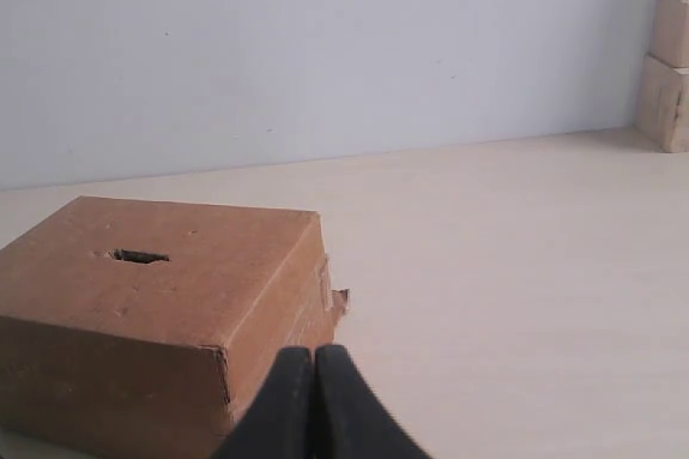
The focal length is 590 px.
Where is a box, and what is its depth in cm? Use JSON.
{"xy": [127, 322], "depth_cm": 30.4}
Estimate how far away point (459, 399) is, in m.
0.368
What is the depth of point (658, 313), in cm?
40.9
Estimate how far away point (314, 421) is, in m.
0.101
